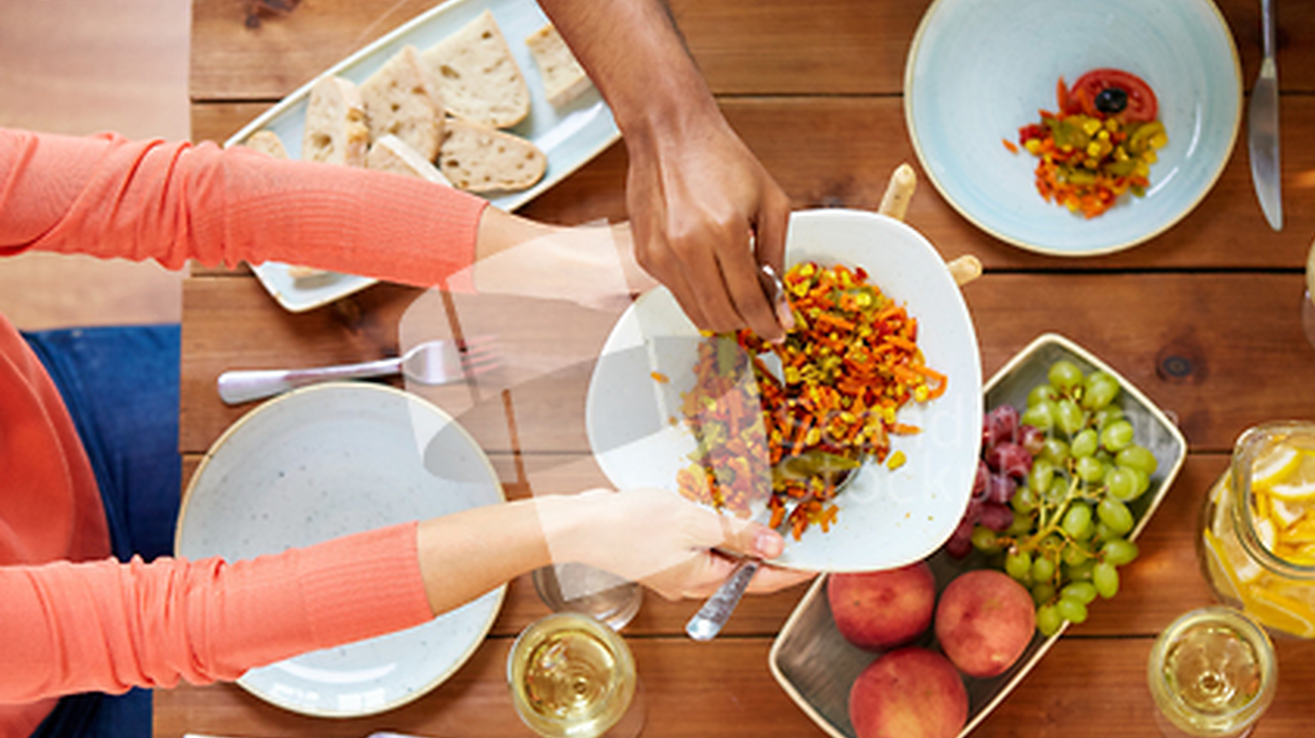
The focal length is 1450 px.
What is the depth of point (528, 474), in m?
1.017
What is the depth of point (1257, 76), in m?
1.023
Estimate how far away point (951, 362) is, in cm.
89.3
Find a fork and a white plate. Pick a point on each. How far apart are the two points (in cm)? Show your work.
Fork: at (412, 365), depth ≈ 100.7 cm
White plate: at (877, 490), depth ≈ 90.7 cm
Gap across the image ≈ 32.7 cm
Depth gap = 100.7 − 90.7 = 10.0 cm
Total distance = √(gap across the image² + depth gap²) = √(32.7² + 10.0²) = 34.2 cm
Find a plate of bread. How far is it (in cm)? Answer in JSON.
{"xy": [440, 113], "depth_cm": 101.2}
